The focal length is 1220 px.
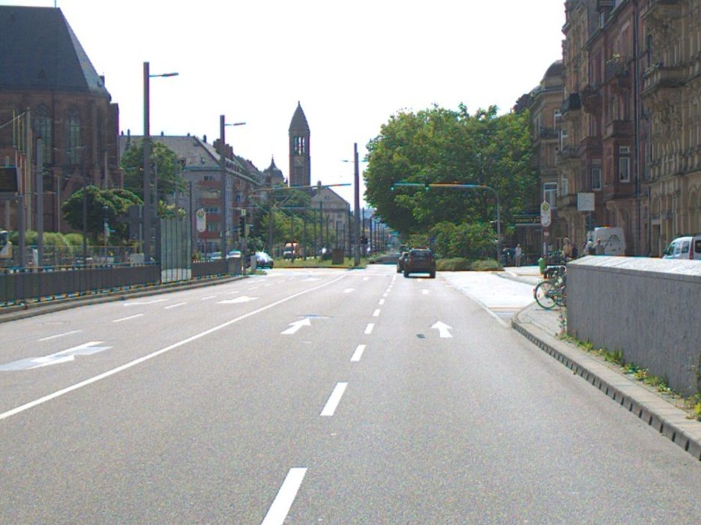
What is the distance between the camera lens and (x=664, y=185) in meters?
63.9

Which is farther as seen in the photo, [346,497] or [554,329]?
[554,329]

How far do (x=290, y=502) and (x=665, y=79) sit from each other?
5615 centimetres

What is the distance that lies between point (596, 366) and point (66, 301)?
966 inches

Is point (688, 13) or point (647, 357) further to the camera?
point (688, 13)

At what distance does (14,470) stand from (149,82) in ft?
142

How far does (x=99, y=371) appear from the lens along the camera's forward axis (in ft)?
53.0

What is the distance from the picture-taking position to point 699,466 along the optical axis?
8913 millimetres

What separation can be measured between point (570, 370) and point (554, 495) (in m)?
8.77

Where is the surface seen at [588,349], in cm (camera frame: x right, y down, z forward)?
(357, 125, 1821)

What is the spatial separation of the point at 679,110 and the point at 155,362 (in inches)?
1893

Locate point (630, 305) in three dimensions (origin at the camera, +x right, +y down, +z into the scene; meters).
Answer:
(3.60, 0.53, 15.58)

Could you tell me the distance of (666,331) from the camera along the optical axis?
1347cm

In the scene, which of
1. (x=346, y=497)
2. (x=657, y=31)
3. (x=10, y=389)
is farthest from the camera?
(x=657, y=31)

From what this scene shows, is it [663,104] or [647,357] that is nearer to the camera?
[647,357]

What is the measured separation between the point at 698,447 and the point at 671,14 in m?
54.2

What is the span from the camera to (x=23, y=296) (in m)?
33.7

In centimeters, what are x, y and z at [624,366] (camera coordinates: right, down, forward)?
(351, 128, 1555)

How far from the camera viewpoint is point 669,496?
783 cm

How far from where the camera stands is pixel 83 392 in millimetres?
13590

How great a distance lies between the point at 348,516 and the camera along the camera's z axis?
24.0 feet

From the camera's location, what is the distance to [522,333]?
24.1 m

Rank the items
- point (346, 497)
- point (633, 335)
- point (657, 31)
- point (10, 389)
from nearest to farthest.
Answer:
point (346, 497) < point (10, 389) < point (633, 335) < point (657, 31)
